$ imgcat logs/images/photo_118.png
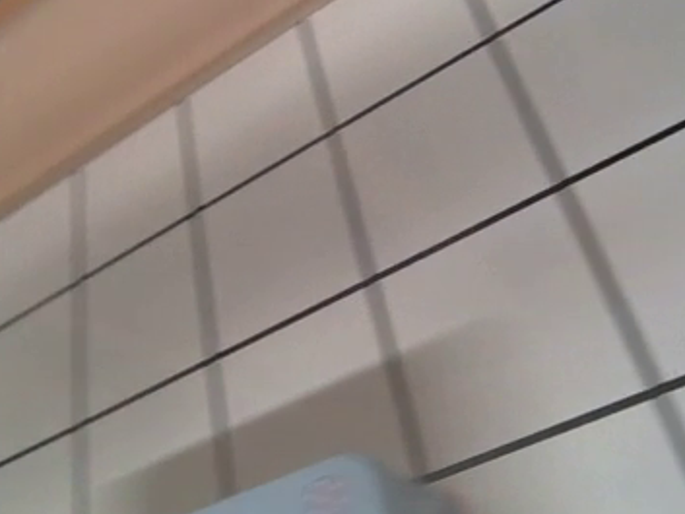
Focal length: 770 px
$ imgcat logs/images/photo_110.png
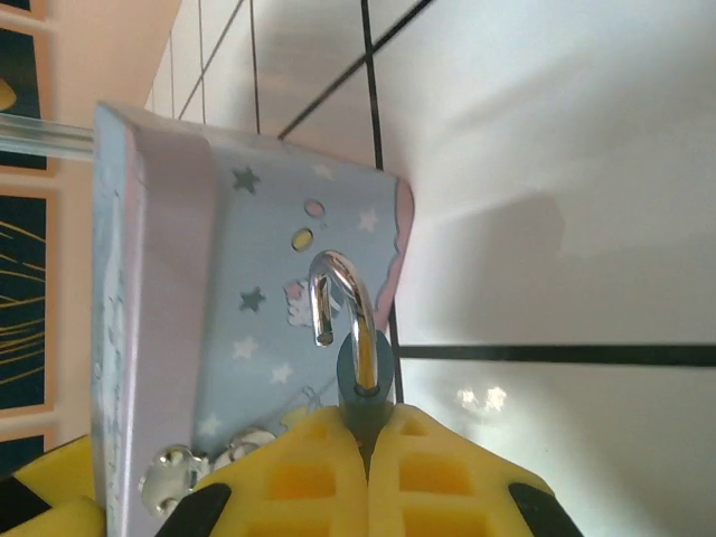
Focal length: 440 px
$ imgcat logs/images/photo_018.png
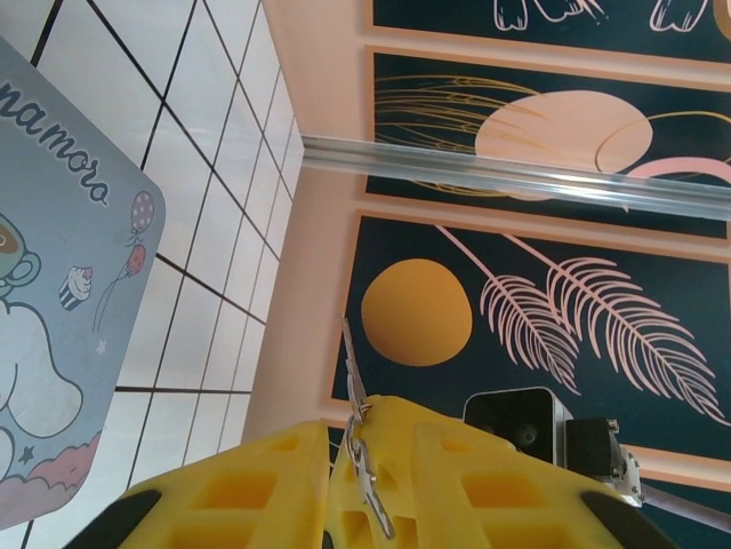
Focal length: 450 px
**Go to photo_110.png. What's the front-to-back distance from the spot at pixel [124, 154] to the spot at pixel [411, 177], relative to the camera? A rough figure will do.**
32 mm.

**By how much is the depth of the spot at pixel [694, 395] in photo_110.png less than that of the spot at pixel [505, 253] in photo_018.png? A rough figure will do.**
681 mm.

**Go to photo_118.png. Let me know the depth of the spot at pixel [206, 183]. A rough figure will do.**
468 mm.

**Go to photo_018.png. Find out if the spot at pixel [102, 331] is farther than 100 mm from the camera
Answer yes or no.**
Yes.

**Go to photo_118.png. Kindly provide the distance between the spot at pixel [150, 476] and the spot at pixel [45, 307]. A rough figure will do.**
165 mm.

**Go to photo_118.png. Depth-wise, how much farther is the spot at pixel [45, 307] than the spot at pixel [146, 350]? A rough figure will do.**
67 mm.

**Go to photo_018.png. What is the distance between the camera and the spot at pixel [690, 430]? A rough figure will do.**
668 mm.

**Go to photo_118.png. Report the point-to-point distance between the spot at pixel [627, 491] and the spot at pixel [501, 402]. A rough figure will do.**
59 mm.

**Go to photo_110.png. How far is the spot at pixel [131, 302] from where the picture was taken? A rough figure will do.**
96 mm.

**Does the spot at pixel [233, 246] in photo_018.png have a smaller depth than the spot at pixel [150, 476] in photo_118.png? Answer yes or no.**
No.

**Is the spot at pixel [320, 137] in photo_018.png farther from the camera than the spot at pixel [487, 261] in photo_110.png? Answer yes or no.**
Yes.

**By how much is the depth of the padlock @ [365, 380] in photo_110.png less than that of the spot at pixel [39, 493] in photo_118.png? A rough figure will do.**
353 mm.

